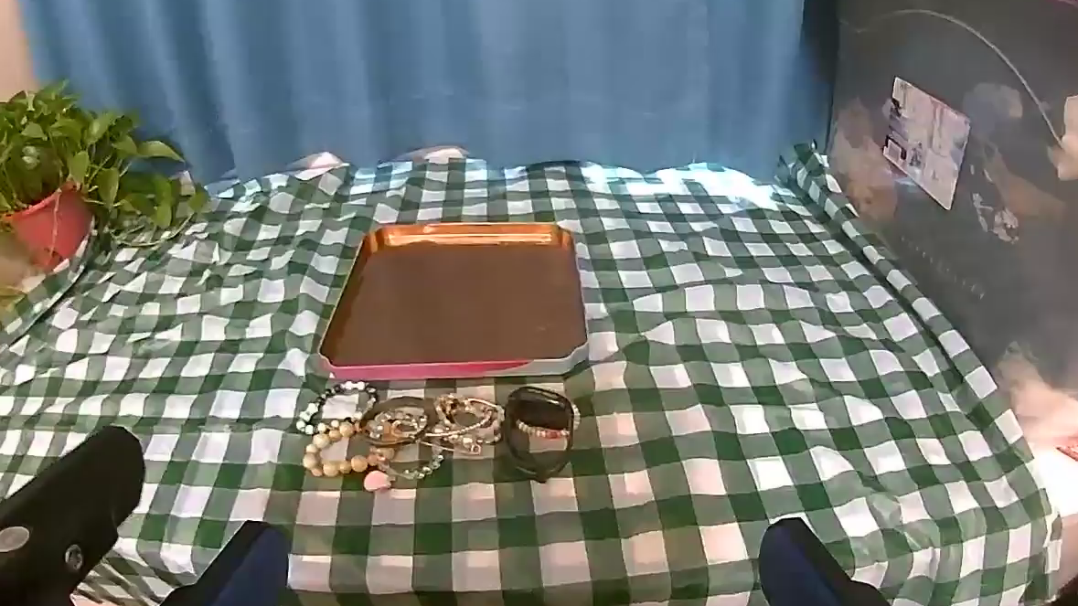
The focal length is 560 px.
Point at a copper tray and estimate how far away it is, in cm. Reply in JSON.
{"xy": [447, 297], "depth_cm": 59.1}
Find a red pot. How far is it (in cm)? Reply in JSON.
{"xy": [51, 227], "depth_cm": 58.2}
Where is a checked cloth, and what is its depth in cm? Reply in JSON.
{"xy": [767, 371], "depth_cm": 49.5}
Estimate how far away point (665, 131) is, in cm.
73.5
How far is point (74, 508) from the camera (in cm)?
7.2
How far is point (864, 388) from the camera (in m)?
0.470
